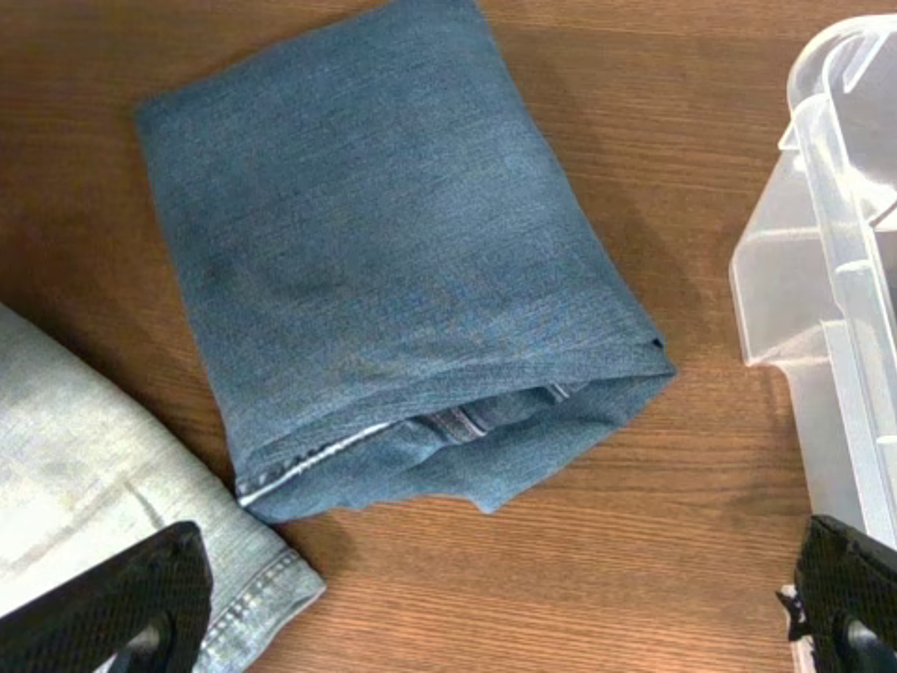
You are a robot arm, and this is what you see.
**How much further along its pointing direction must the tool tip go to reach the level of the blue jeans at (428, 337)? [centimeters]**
around 15.8 centimeters

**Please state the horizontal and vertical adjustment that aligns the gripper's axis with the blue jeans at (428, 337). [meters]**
0.033 meters to the left / 0.040 meters down

